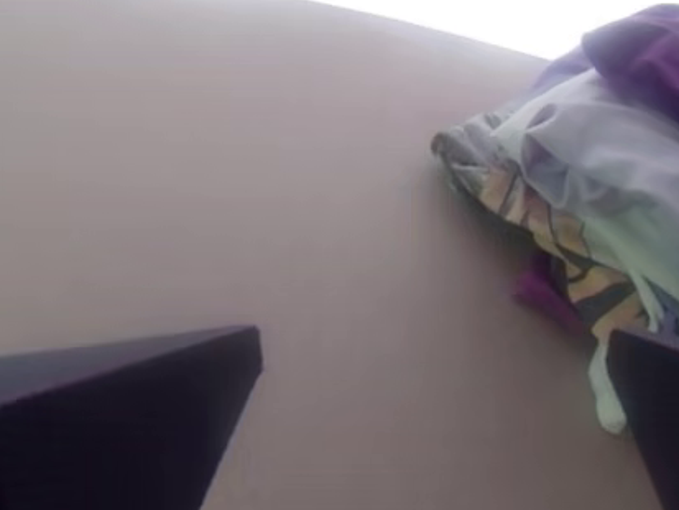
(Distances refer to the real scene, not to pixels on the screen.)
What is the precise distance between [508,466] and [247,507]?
0.463 ft

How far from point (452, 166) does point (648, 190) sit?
6.23 inches

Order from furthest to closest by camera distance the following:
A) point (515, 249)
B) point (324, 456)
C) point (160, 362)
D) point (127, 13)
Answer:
1. point (127, 13)
2. point (515, 249)
3. point (324, 456)
4. point (160, 362)

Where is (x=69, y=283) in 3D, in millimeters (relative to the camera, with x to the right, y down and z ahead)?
(-170, 21, 326)

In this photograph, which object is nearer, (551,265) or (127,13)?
(551,265)

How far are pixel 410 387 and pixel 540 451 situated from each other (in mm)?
83

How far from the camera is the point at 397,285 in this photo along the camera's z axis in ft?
1.152

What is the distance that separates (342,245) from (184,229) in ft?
0.339

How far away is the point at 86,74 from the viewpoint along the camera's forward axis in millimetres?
435

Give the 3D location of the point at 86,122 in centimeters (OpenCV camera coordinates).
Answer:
(-20.2, -9.7, 40.4)

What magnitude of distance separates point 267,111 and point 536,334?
25.9 centimetres

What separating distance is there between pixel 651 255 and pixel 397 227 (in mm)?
167

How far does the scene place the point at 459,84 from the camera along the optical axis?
0.476 metres

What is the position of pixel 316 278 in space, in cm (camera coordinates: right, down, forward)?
(-1.4, 1.5, 34.8)

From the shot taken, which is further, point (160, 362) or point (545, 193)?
point (545, 193)

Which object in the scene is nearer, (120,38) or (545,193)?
(545,193)

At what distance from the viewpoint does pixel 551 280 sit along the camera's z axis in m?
0.345

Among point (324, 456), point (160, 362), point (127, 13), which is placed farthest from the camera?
point (127, 13)

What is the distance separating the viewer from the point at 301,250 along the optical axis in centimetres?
35.9

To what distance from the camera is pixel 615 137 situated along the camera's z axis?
0.884 ft

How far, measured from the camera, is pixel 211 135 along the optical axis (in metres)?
0.409

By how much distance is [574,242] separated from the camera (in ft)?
1.060

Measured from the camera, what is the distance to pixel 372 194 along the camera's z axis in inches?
15.44
